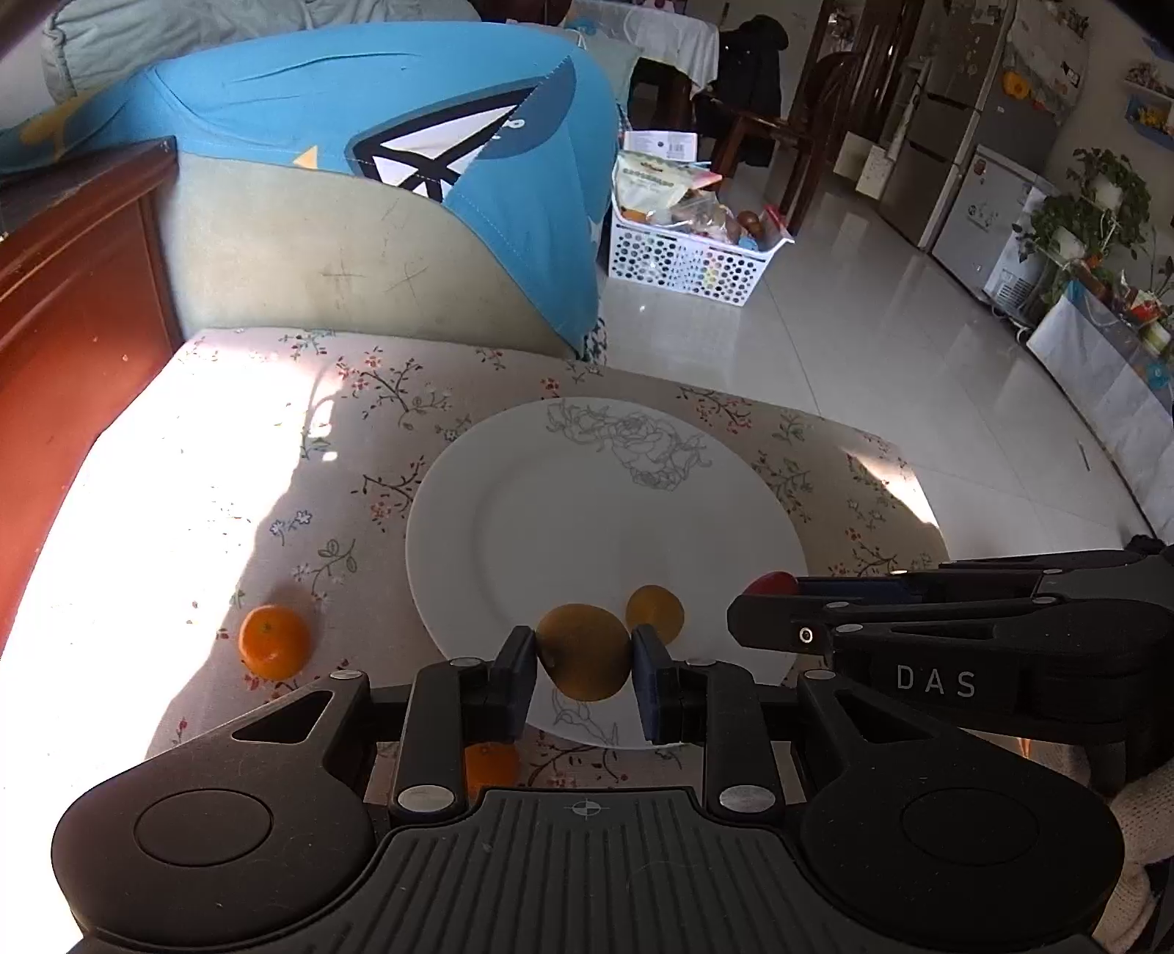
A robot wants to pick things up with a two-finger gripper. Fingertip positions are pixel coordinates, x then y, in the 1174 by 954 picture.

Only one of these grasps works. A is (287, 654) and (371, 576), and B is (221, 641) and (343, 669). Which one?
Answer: B

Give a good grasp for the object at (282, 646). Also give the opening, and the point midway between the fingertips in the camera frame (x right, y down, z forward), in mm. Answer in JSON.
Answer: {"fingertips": [[235, 686], [325, 614]], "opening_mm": 54, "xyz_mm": [-134, 62, 206]}

